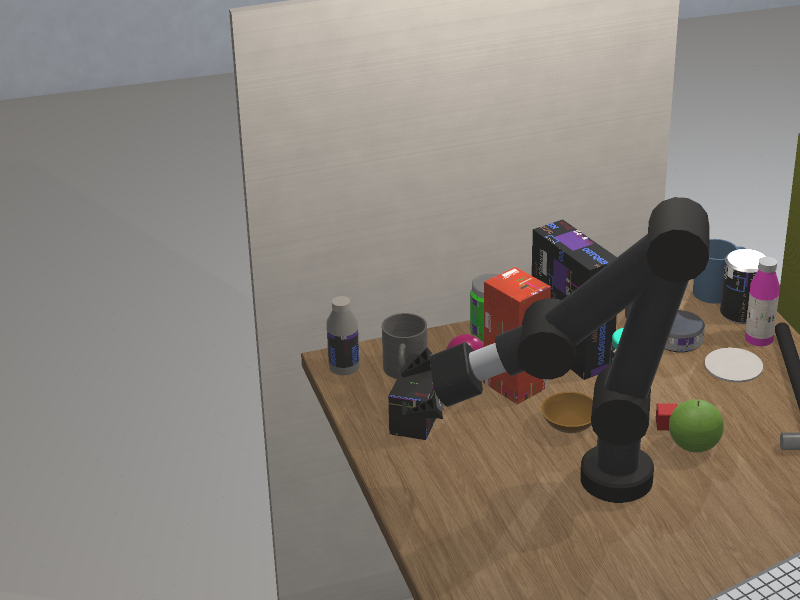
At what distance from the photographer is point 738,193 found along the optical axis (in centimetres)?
508.1

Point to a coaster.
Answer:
[733,365]

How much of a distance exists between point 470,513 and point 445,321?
2.825 feet

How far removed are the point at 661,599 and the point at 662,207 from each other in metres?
0.536

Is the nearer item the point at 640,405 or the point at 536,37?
the point at 640,405

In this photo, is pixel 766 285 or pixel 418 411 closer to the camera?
pixel 418 411

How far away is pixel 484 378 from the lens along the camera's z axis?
239.2 centimetres

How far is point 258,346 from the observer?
10.243ft

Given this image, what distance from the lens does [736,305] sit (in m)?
2.797

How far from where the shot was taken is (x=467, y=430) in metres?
2.579

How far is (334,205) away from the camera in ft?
9.880

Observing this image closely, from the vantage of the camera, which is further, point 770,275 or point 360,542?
point 360,542

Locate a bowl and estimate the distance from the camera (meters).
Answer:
(568,411), 2.605 meters

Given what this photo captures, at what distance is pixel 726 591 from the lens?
223.8 centimetres

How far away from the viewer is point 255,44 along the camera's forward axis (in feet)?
9.183

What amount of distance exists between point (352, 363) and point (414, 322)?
123 millimetres

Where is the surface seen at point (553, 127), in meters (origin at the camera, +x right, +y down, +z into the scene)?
(0.287, -0.323, 3.073)

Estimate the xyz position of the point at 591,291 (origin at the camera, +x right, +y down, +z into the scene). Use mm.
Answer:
(266, -12, 2283)

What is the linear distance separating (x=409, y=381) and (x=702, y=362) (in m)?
0.512
